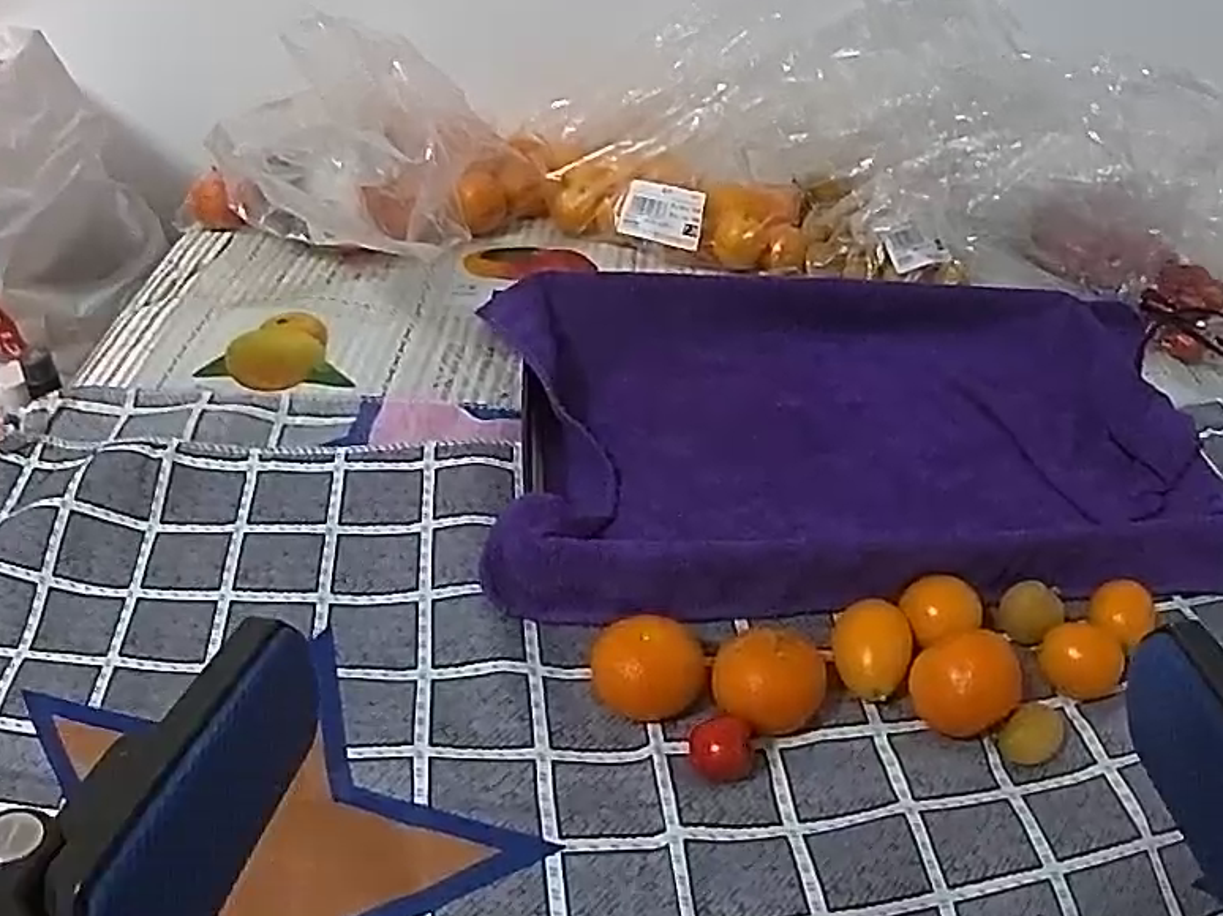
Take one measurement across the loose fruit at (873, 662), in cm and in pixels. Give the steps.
Real size ≈ 3.9 cm
Opposite edges: (873, 600), (873, 702)
Apparent size = 702 - 600 = 102 px
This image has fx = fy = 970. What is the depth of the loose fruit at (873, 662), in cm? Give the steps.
Depth = focal length · real size / apparent size = 970 · 3.9 / 102 = 37.1 cm
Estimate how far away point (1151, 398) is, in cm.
48.6
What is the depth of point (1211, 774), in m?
0.09
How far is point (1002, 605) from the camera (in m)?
0.39
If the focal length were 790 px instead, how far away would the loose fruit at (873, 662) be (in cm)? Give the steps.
Depth = focal length · real size / apparent size = 790 · 3.9 / 102 = 30.2 cm
